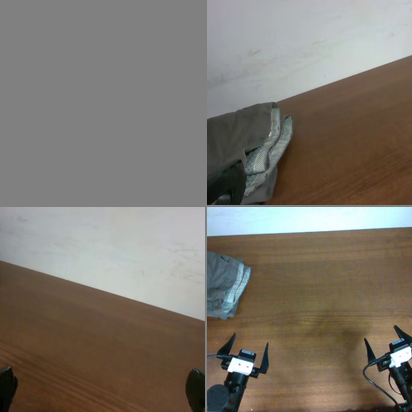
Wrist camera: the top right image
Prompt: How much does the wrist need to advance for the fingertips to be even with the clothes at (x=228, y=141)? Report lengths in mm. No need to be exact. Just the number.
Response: 238

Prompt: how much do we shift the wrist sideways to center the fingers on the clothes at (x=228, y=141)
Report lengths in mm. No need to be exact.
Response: left 227

